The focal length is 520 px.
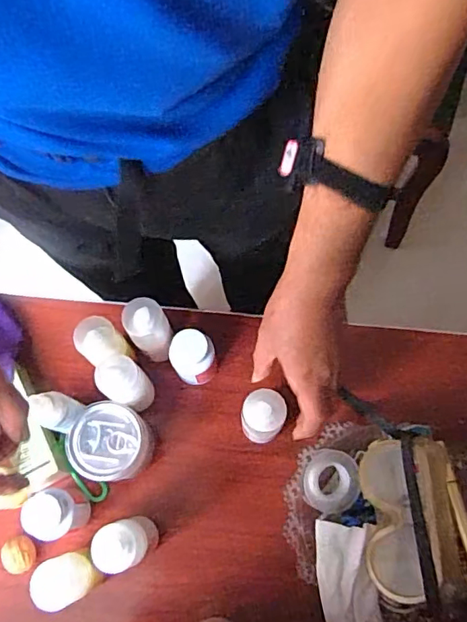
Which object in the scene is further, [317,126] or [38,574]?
[38,574]

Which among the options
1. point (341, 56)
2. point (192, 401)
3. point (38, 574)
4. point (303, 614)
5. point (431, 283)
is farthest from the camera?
point (431, 283)

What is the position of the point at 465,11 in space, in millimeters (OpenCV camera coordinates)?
(129, -166, 302)

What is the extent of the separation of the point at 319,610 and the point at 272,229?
1.488ft

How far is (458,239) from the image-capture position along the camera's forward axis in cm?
179.6

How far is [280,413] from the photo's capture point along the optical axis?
0.52 metres

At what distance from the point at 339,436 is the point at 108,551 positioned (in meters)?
0.27

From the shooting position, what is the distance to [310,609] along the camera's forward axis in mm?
528

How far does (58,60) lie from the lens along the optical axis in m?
0.30

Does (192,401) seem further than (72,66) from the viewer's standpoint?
Yes

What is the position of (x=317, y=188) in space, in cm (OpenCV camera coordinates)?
(6.5, -9.4, 41.2)

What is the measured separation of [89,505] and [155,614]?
140 millimetres

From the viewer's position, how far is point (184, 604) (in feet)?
1.85

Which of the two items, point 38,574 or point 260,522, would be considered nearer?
point 38,574

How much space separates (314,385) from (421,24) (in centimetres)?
28.5

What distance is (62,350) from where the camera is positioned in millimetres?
661

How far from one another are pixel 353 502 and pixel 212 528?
0.16 meters

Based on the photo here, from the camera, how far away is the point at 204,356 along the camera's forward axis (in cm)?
56.6

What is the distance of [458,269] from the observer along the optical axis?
5.862ft

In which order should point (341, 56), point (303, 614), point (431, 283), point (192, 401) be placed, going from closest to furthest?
1. point (341, 56)
2. point (303, 614)
3. point (192, 401)
4. point (431, 283)

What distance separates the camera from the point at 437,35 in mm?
312

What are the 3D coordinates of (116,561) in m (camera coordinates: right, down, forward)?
(-0.108, 0.233, 0.474)
